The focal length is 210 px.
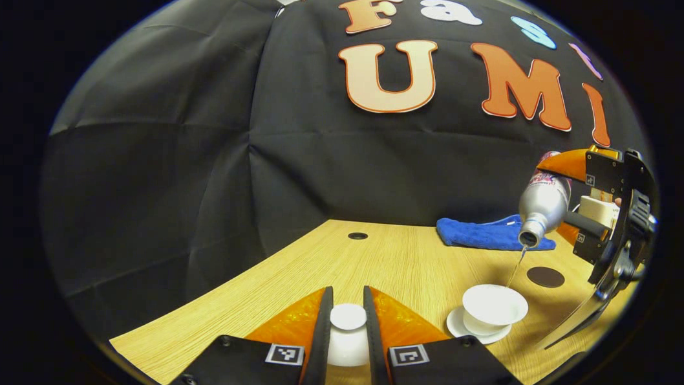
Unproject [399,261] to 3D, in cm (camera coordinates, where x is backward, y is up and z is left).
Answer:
(-40.3, -16.5, -12.3)

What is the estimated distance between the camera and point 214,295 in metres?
0.229

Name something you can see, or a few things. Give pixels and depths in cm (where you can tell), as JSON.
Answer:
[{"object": "saucer", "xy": [455, 324], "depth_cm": 16.6}, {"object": "teacup lid", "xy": [347, 318], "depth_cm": 9.9}, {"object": "water bottle", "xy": [544, 202]}]

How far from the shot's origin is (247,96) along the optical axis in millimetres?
584

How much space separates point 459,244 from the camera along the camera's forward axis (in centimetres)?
46.2

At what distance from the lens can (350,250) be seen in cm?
47.3

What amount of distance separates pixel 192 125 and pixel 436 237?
0.763 meters

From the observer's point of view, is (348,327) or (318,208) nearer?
(348,327)

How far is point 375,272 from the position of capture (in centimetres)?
36.1

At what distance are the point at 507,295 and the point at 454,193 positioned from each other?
46.0 centimetres

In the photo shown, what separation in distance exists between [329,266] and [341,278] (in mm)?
51

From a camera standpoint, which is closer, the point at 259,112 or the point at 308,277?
the point at 308,277

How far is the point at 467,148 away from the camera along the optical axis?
51.2 centimetres

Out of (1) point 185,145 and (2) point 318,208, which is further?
(2) point 318,208

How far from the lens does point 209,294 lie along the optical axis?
0.755ft

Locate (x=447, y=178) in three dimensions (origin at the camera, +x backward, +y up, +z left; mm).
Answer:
(-561, 50, -315)

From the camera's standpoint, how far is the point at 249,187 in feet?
2.107

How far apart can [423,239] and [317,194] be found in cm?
37.3
